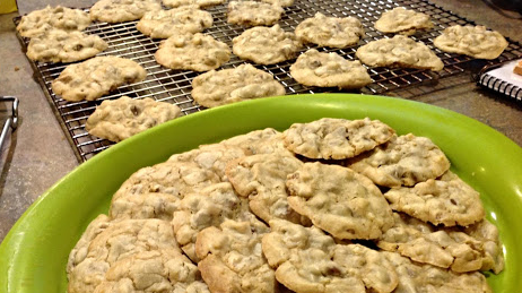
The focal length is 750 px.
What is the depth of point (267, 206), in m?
0.470
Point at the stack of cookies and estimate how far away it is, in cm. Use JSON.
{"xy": [287, 274], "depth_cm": 41.8}
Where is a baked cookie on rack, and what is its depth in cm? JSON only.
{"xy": [129, 117], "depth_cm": 62.5}
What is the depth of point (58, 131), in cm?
64.6
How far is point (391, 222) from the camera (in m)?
0.470
